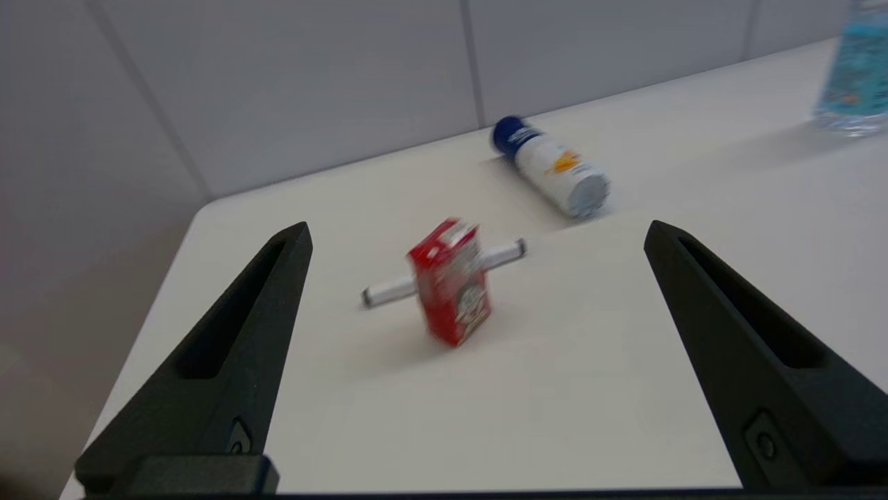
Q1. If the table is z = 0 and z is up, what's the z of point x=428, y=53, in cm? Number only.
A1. 11.6

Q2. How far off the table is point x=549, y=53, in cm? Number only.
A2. 7.8

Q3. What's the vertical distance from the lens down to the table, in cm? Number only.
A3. 26.3

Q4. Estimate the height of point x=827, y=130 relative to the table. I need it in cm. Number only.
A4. 0.0

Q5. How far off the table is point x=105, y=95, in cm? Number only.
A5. 16.2

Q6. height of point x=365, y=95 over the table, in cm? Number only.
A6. 8.5

